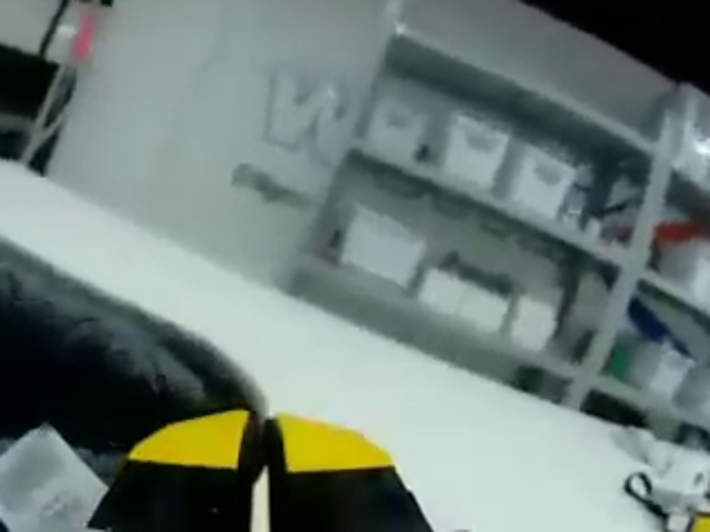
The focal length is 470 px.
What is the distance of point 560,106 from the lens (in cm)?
198.2

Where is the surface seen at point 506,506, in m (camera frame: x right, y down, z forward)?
(0.169, 0.252, 0.438)

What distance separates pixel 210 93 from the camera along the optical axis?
253.8 centimetres

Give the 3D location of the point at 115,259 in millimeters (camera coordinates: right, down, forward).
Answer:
(-362, -3, 664)

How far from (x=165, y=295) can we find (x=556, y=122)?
7.247 feet

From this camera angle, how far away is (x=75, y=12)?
9.668 ft

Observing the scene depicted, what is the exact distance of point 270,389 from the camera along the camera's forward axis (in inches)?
19.59

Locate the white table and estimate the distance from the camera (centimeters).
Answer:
(443, 425), 61.0 centimeters

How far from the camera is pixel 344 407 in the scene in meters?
0.540

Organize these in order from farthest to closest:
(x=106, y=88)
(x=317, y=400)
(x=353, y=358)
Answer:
1. (x=106, y=88)
2. (x=353, y=358)
3. (x=317, y=400)

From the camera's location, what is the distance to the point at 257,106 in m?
2.567

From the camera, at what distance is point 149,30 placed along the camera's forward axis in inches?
94.96

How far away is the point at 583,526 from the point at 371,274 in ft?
6.183

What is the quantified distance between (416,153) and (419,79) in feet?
1.868

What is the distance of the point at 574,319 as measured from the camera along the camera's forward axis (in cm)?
264.7

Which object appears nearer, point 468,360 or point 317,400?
point 317,400

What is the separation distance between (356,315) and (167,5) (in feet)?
7.102

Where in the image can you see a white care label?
(43, 474)

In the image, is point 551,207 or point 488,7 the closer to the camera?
point 551,207
